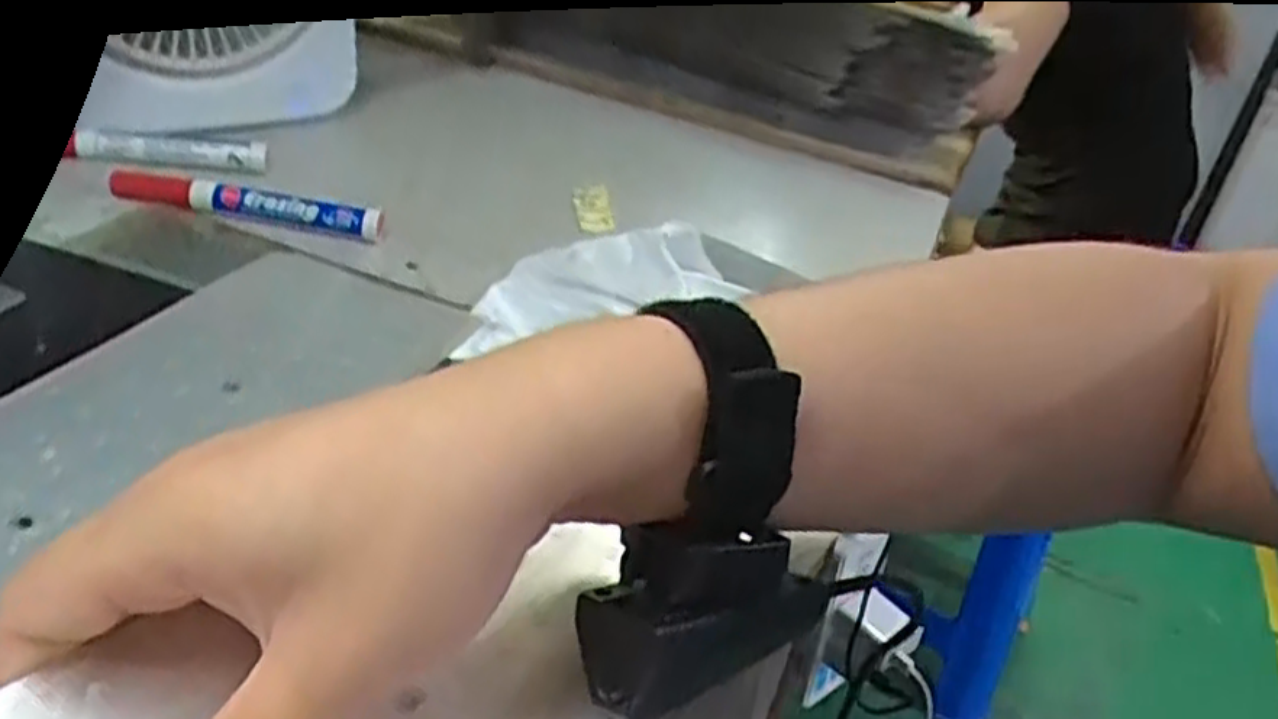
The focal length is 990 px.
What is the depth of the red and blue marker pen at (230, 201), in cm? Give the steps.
Opposite edges: (108, 178), (382, 227)
Real size parallel to the image plane: about 14.4 cm
Size in the image = sqrt((382 - 108)^2 + (227 - 178)^2) = 278 px
Depth = focal length * real size / size in the image = 990 * 14.4 / 278 = 51.3 cm
